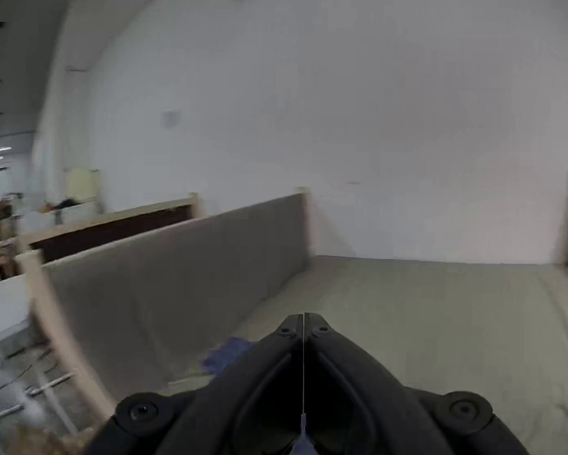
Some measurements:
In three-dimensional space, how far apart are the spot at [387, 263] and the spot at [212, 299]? 84.0 centimetres
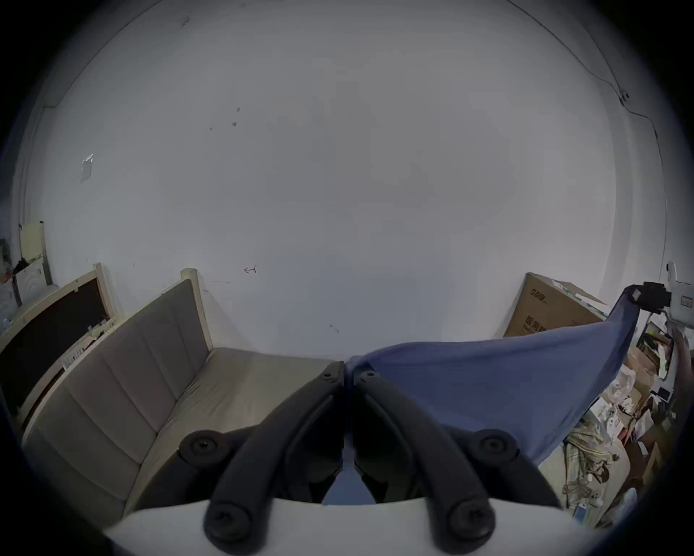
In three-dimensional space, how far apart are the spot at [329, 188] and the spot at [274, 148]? 23.6 centimetres
